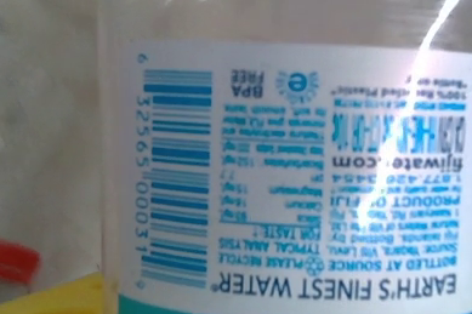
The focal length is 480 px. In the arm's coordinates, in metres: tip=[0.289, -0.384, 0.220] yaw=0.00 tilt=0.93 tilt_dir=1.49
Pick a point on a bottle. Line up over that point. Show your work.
Bottle: at (306, 22)
Where the gripper would land: (284, 284)
Offset right in the image ≈ -0.005 m (measured parallel to the ground, though from here the point appears right of the landing spot)
Offset up in the image ≈ 0.020 m
Image right, in the arm's axes = (cos(yaw), sin(yaw)) = (cos(0.00), sin(0.00)) = (1.000, 0.000)
Image up, in the arm's axes = (-sin(yaw), cos(yaw)) = (0.000, 1.000)
Move = offset right * image right + offset up * image up = -0.005 * (1.000, 0.000) + 0.020 * (0.000, 1.000) = (-0.005, 0.020) m
Target = tip + move = (0.289, -0.384) + (-0.005, 0.020) = (0.284, -0.364) m
Length of the move = sqrt((-0.005)^2 + 0.020^2) = 0.021 m
Lined up before moving (within 0.02 m)? 0.021 >= 0.02, so no
